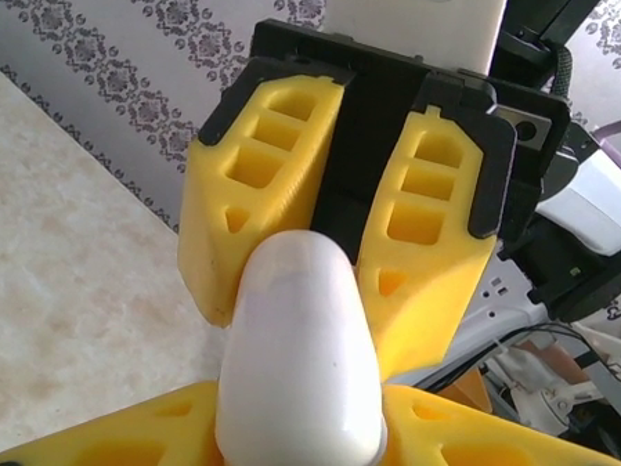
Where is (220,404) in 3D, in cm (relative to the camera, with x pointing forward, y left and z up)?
(7.2, 1.2, -2.2)

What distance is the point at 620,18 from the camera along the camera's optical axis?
0.674m

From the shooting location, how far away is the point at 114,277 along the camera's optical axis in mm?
605

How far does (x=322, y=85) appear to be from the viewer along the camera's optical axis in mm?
137

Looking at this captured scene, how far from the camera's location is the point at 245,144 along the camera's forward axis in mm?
120

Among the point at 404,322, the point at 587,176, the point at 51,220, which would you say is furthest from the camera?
the point at 51,220

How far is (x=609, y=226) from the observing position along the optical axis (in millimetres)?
396

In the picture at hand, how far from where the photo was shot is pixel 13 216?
21.45 inches

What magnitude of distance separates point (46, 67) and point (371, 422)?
82.5 centimetres

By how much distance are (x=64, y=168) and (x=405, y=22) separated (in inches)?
23.92

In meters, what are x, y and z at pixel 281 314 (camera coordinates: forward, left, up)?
(0.074, 0.004, -0.011)

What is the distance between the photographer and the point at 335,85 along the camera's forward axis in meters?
0.138

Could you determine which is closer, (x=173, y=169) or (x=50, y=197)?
(x=50, y=197)

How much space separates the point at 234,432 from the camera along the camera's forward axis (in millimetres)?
68

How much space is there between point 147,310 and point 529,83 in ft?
1.605

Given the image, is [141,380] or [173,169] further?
[173,169]

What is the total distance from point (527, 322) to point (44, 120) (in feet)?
2.020

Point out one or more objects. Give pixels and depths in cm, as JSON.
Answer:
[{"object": "case", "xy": [296, 358], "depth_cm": 6.8}]
